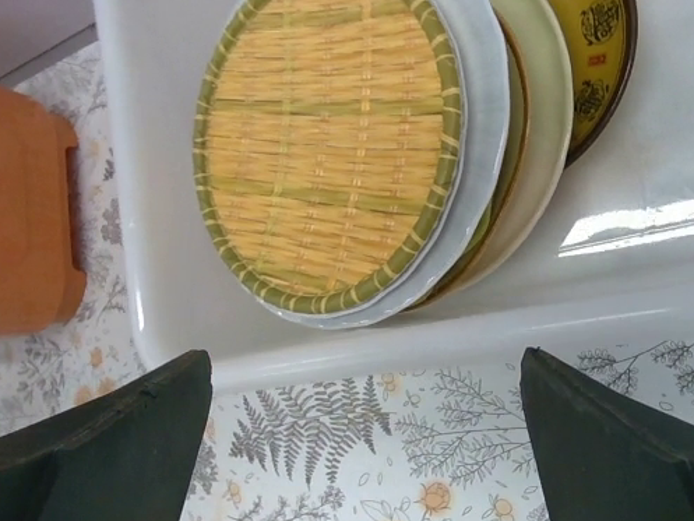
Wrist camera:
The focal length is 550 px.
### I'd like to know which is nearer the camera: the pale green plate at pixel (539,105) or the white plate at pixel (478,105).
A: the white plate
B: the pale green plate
A

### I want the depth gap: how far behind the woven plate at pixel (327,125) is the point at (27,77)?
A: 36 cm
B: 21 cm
A

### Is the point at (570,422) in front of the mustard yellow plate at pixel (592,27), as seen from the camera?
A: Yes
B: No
A

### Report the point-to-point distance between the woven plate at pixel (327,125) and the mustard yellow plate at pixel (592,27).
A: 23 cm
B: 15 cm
B

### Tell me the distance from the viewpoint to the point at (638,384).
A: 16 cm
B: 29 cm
B

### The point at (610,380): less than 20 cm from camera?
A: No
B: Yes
A

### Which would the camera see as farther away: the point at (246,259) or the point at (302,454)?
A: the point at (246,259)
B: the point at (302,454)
B

